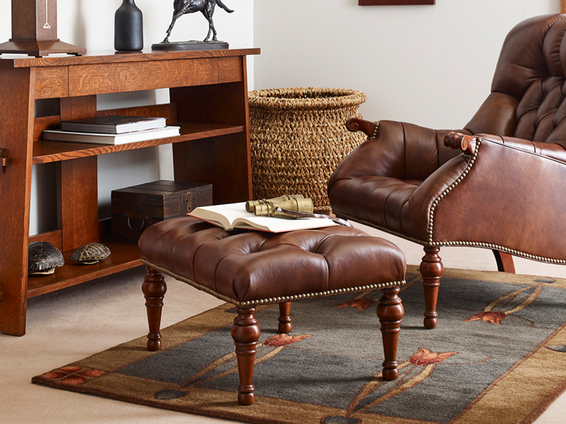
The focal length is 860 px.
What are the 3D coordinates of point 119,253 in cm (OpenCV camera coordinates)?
(-60, 15, 318)

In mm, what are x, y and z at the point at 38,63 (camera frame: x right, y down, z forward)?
(-733, -445, 2615)

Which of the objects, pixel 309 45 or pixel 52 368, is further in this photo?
pixel 309 45

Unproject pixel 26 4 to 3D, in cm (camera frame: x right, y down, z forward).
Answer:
(-82, -67, 281)

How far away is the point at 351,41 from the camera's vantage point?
4.65 metres

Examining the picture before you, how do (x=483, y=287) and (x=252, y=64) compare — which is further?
(x=252, y=64)

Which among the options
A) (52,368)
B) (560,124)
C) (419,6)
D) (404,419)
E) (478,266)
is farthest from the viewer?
(419,6)

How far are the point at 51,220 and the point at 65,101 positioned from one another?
46 centimetres

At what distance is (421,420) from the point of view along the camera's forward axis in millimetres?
1897

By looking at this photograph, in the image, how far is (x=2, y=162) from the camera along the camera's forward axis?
2.62 metres

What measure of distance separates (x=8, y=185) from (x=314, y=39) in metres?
2.51

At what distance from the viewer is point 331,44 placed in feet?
15.5

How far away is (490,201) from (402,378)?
693 millimetres

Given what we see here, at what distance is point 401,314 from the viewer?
6.95ft

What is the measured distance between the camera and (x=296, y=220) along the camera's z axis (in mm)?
2278

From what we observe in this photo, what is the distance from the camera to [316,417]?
1924mm

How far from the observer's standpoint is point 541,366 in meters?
2.23

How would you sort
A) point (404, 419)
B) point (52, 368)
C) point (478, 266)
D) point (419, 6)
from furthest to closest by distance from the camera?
1. point (419, 6)
2. point (478, 266)
3. point (52, 368)
4. point (404, 419)

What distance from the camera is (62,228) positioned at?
3.20 m

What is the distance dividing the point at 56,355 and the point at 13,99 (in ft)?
2.57

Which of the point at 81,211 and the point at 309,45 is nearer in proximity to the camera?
the point at 81,211

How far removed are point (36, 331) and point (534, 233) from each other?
1568mm

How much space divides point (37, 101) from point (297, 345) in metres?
1.47
